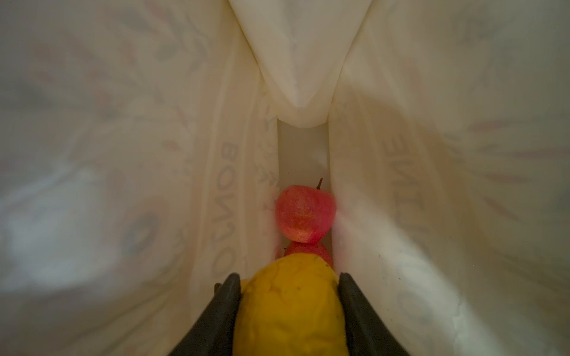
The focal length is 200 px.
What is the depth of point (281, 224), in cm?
19.5
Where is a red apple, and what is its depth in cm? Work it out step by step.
Position in the image: (303, 212)
Endpoints: (275, 208), (333, 221)
Size in pixels = sqrt((333 - 275)^2 + (221 - 208)^2) = 59 px
Actual size ≈ 5.7 cm
Depth = focal length * actual size / size in pixels = 200 * 5.7 / 59 = 19.3 cm
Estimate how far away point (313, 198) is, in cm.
19.4
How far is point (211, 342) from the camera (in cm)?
5.5
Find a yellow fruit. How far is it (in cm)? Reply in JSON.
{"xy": [289, 311], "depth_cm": 7.2}
